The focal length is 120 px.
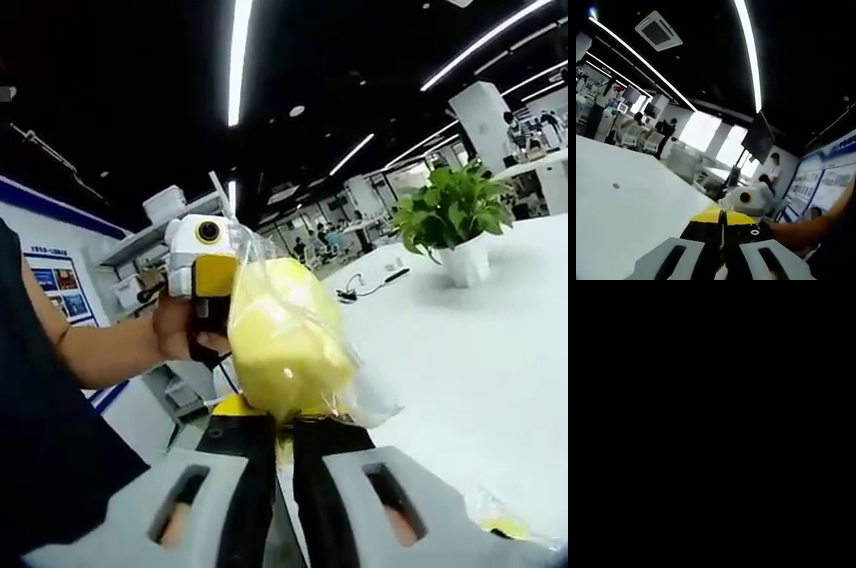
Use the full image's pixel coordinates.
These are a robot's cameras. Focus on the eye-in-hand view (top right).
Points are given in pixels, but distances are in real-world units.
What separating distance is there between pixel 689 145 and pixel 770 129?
486.2 centimetres

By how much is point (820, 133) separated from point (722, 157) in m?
3.87

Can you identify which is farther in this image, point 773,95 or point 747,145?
point 773,95

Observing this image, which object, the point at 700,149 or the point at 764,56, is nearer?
the point at 764,56

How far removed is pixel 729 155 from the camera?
5135 mm

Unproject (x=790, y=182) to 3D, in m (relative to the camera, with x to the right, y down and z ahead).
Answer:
(2.726, 1.505, 3.752)

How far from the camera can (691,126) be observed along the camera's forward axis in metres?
6.02

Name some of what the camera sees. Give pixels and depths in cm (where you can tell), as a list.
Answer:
- dark screen (758, 137): 110.1 cm
- wide white table (606, 216)
- air-conditioning vent (659, 30)

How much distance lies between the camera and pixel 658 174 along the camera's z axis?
0.88 meters

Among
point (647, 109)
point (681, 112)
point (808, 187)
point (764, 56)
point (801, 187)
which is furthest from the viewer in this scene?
point (681, 112)

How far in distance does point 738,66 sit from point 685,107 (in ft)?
14.98

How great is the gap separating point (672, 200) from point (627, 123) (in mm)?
2400

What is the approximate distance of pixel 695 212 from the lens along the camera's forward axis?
2.032ft

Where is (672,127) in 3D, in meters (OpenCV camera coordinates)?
(-1.281, -0.390, 3.541)

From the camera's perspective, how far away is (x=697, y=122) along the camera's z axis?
236.26 inches

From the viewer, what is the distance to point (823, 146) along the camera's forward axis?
7.526 feet

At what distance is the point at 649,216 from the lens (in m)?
0.39

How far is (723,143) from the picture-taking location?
5.37m
